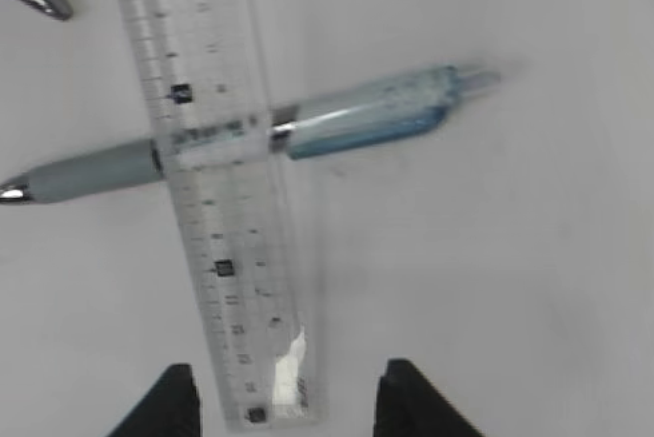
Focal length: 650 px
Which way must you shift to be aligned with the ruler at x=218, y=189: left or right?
Left.

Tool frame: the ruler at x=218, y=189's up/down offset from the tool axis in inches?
0.4in up.

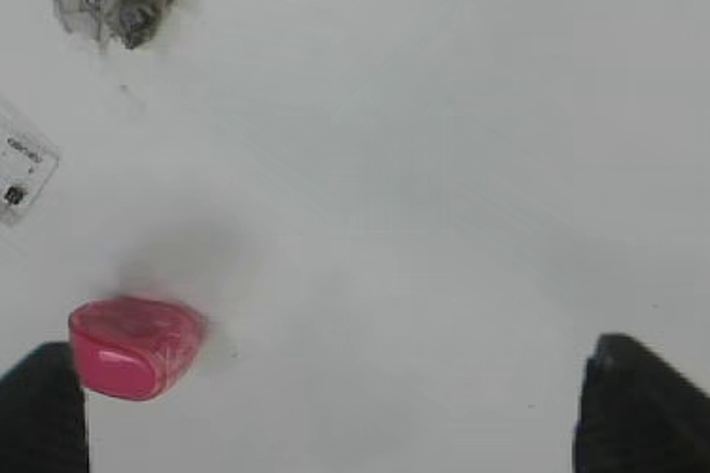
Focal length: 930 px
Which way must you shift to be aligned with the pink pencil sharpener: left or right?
Left.

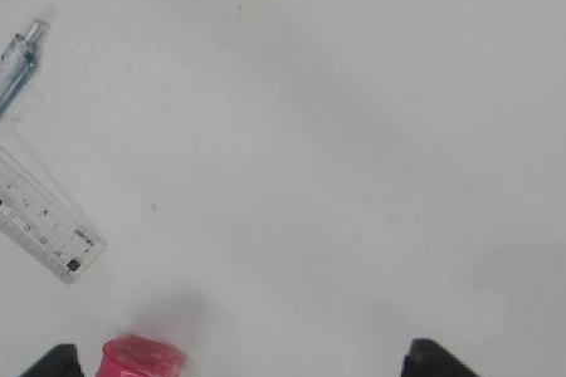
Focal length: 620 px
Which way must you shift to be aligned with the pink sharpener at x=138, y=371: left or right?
Left.

